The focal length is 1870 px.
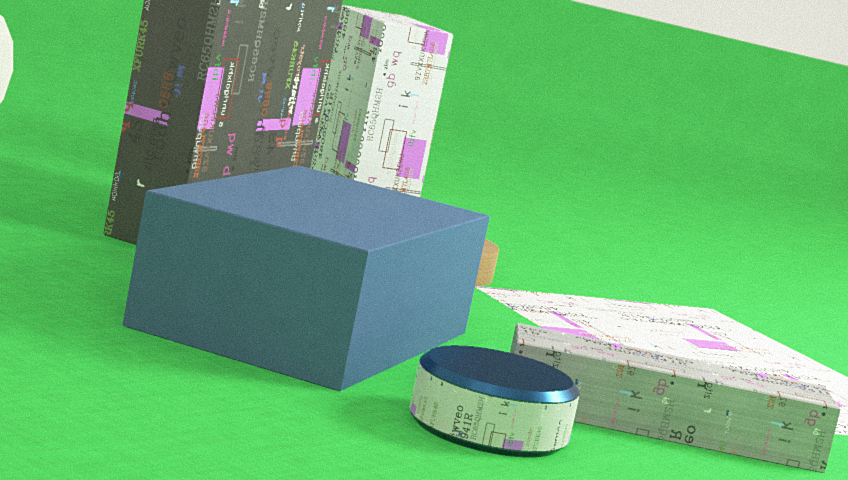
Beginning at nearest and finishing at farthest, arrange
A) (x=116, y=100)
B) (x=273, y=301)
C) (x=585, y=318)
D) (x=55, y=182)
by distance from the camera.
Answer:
(x=273, y=301) → (x=585, y=318) → (x=55, y=182) → (x=116, y=100)

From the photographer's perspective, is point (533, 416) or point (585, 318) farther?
point (585, 318)

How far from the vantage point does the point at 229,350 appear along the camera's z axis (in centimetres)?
101.3

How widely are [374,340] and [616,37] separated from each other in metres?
3.845

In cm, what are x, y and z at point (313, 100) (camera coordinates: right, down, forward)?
(-8.0, -10.1, 134.4)

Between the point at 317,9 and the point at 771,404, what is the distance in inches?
18.46

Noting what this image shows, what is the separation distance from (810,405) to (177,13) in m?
0.483

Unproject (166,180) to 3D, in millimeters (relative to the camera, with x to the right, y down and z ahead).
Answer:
(-170, -39, 1230)

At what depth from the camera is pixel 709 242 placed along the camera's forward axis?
1758 mm

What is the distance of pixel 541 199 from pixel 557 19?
3.312 meters

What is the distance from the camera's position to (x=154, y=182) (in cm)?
123.4

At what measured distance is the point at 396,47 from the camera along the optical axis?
4.590 ft

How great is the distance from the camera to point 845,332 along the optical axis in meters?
1.451

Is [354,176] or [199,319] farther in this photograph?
[354,176]

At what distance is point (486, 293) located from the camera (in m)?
1.320

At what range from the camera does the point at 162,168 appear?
1230 mm

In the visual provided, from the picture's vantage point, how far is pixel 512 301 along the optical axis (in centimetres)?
131.1
